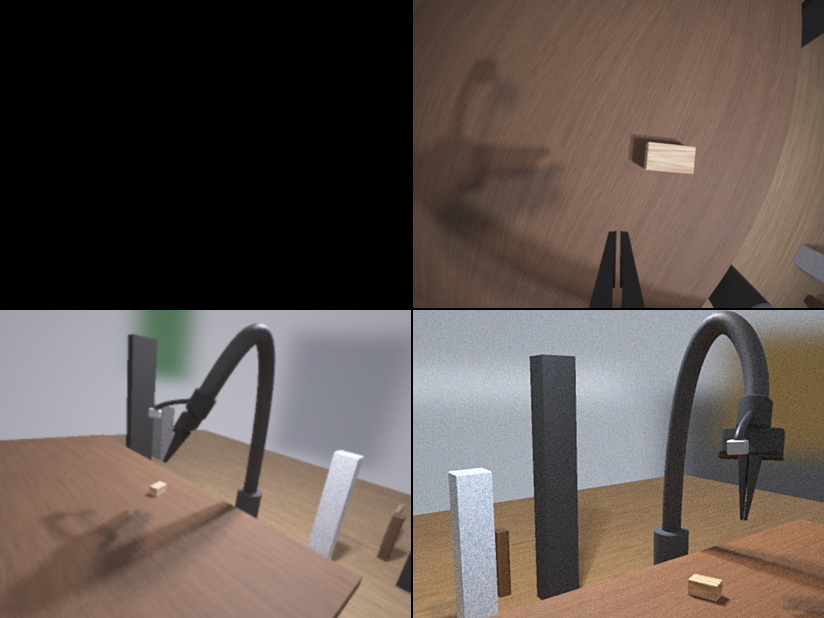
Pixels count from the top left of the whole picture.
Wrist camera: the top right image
Looking through the camera, the block at (669, 157) is about 22.8 cm away.
Measured in 3D, the distance from the block at (669, 157) to the spot at pixel (702, 233) is 11.8 cm.
As far as I can tell, the spot at pixel (727, 34) is 25.8 cm from the camera.
A string stretched from the spot at pixel (477, 256) to the spot at pixel (752, 43) would measure 56.6 cm.
